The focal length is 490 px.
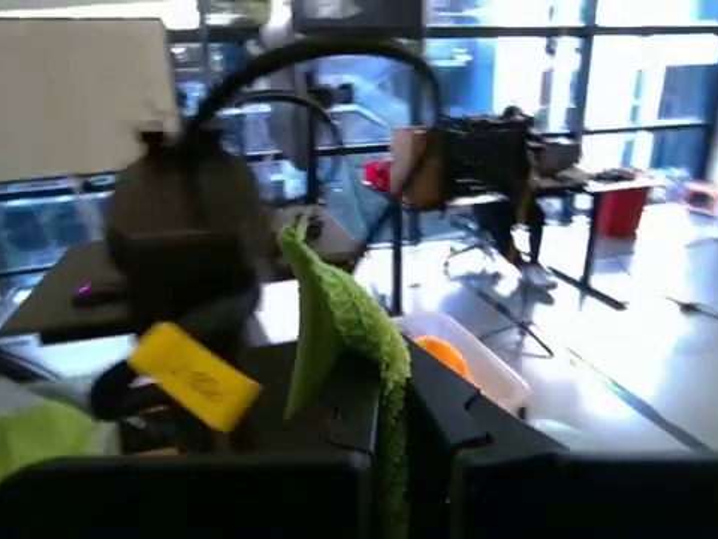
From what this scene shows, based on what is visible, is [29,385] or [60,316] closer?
[29,385]

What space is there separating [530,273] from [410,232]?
1076 mm

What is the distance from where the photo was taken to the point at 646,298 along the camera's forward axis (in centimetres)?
323.0

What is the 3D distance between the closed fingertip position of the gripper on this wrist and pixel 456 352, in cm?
55.7

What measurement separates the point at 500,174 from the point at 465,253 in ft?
5.091

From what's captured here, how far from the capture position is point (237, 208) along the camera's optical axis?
0.605 ft

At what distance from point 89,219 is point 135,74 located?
101.5cm

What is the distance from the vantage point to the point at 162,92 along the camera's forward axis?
3139 mm

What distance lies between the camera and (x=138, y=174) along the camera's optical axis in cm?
19.3

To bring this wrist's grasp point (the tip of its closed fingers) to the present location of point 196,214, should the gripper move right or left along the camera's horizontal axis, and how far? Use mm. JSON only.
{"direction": "left", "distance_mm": 67}

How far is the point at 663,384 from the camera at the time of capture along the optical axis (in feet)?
7.788

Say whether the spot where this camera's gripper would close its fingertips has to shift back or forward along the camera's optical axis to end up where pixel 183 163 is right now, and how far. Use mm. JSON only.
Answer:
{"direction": "forward", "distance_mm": 93}

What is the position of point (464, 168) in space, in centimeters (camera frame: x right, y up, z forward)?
(55.7, 53.6, 260.1)

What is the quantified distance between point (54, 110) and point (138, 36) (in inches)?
27.68

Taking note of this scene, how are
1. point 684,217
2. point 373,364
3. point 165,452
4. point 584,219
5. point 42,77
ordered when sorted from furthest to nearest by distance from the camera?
point 684,217 > point 584,219 > point 42,77 > point 165,452 > point 373,364

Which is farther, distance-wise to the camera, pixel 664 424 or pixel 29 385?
pixel 664 424

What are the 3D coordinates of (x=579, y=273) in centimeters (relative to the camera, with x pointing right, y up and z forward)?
(156.3, -2.6, 350.2)

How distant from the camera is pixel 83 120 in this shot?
3.030 metres

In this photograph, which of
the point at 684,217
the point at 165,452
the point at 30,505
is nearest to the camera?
the point at 30,505

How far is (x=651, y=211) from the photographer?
4.925m

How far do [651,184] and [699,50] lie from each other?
2.039m

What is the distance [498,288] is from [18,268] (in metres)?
3.318

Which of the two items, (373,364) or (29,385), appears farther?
(29,385)

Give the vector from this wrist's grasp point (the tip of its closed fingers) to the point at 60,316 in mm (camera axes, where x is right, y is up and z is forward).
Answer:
(-642, -81, 894)

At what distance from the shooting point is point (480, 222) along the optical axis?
11.039 ft

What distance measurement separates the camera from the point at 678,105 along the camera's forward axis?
432.8 centimetres

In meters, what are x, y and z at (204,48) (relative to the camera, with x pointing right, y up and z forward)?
(-1.093, 1.556, 3.368)
